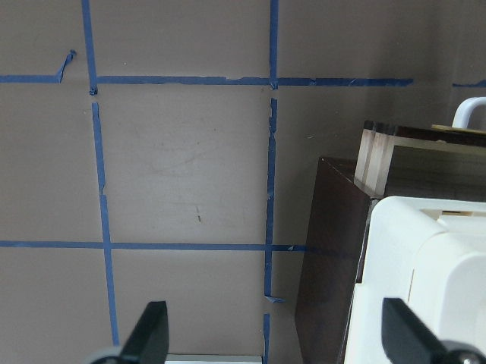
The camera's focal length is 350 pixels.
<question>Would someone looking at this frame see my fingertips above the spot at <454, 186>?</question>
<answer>No.</answer>
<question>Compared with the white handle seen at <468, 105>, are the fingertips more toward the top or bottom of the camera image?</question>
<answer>Bottom.</answer>
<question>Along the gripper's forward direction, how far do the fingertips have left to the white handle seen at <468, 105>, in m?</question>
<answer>0.257 metres.</answer>
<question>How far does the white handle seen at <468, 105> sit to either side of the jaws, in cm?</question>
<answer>Right: 24.0 centimetres.</answer>
